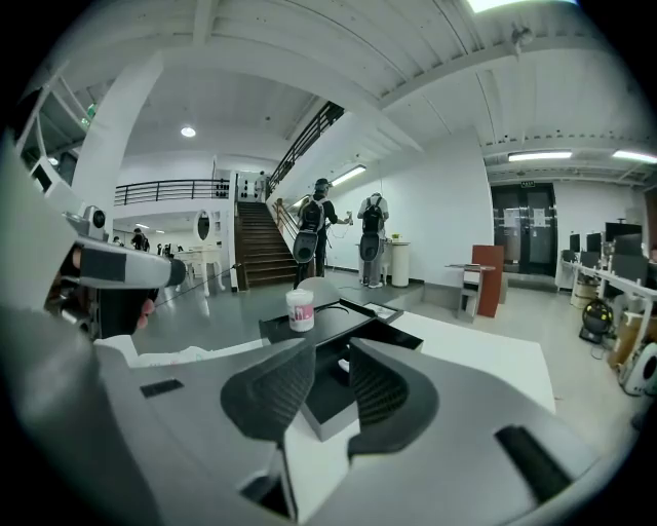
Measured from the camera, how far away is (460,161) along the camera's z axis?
5.845 ft

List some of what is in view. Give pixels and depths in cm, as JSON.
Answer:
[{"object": "box", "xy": [354, 332], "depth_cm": 31.3}, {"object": "cup", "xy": [300, 309], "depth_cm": 29.7}]

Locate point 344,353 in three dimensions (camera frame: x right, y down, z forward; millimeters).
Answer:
(27, 193, 300)

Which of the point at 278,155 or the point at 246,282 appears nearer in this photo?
the point at 246,282

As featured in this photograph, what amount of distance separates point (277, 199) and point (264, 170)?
2984 mm

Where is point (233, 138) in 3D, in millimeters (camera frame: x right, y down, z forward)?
(-3935, -5024, 4587)

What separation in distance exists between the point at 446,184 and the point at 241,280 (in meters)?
3.92

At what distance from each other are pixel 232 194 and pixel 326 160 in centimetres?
198.8

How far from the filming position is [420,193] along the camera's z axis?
8.081 feet

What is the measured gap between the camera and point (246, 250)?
11.598ft

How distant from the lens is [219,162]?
5.34 m

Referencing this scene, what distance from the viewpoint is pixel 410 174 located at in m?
2.54

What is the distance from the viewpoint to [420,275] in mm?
2640

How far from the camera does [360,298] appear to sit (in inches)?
82.94

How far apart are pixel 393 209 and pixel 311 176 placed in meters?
2.16

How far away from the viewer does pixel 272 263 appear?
358.9 centimetres

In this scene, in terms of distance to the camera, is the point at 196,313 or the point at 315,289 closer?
the point at 315,289

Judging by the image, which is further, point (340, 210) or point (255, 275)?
point (340, 210)
